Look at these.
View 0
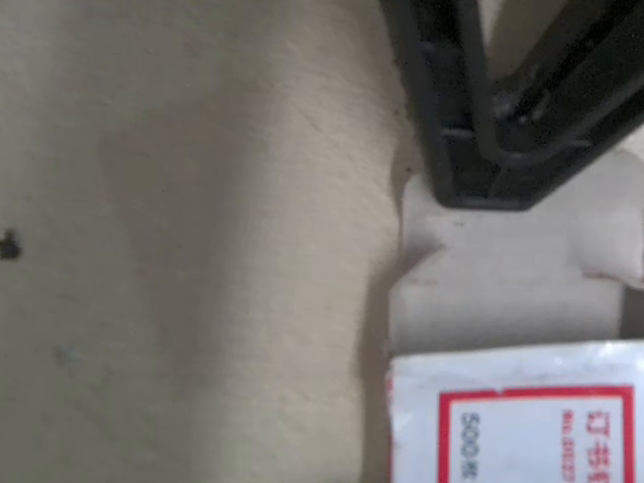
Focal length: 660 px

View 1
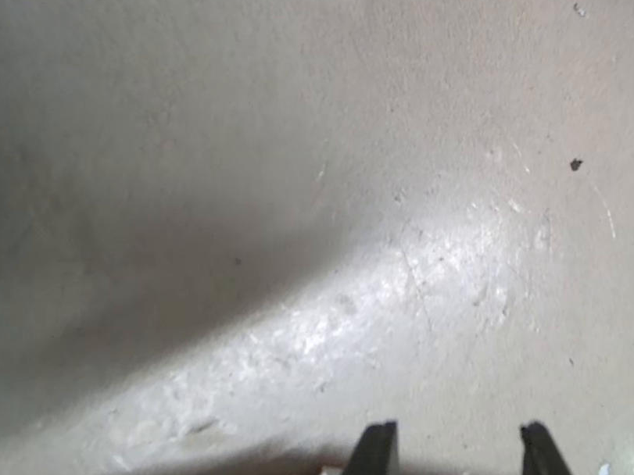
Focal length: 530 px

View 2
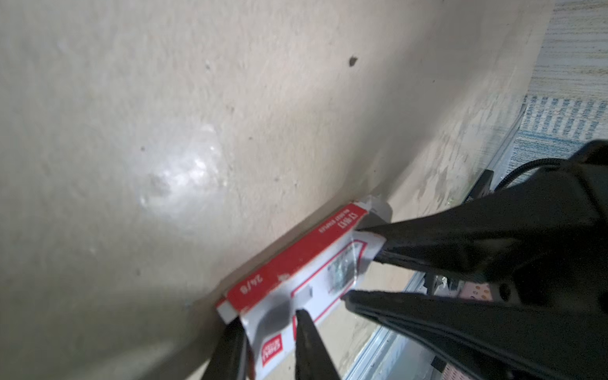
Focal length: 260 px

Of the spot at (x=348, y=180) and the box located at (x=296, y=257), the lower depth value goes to the box located at (x=296, y=257).
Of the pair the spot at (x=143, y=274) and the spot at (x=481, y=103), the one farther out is the spot at (x=481, y=103).
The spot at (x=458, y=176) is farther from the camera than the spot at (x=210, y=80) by 9.2 in.
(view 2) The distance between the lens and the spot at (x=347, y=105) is 4.2 in.
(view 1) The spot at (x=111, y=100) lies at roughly 4.6 in from the camera.
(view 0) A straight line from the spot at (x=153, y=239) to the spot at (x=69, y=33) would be 1.2 in long.
